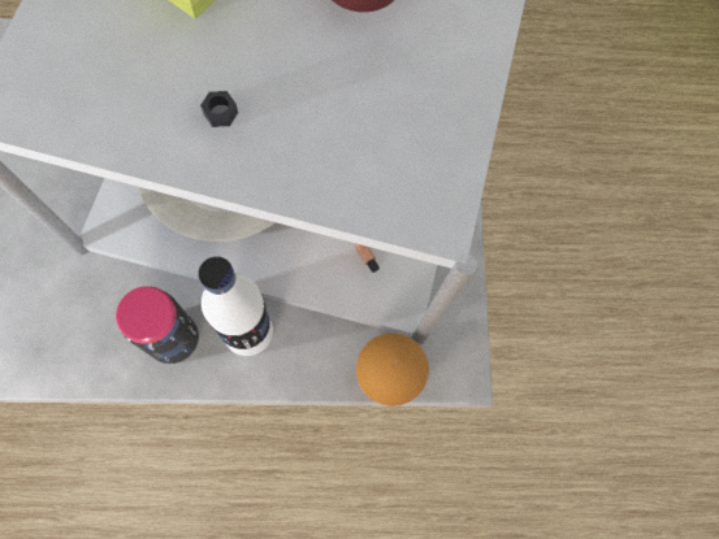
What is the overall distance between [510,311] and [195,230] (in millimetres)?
1095

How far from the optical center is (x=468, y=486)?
1529 millimetres

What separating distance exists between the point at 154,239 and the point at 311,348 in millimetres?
236

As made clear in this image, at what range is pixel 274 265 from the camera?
77.7 cm

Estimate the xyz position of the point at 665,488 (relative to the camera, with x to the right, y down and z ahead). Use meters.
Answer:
(0.748, 0.538, 1.548)

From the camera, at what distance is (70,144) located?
1.715 ft

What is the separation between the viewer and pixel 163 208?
2.545 ft

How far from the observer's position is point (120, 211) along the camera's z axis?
79.0 centimetres

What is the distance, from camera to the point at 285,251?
78.3 centimetres

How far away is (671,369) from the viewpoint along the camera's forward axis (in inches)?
64.69

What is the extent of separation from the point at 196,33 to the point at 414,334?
15.79 inches

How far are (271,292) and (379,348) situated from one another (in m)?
0.157

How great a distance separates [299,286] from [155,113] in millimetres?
297

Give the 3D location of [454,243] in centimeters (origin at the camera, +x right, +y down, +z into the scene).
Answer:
(7.6, -2.1, 51.1)

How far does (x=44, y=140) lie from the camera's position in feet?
1.715

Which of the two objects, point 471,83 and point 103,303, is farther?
point 103,303

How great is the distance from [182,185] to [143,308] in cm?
18.2

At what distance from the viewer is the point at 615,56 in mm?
1942

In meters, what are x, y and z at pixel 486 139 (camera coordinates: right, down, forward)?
(0.109, -0.111, 0.542)
